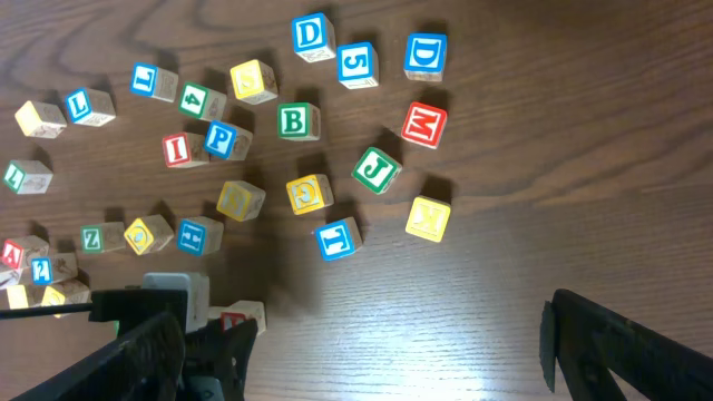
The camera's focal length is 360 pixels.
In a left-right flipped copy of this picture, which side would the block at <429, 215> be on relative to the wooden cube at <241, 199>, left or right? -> left
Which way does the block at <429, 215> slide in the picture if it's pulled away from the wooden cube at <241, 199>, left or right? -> right
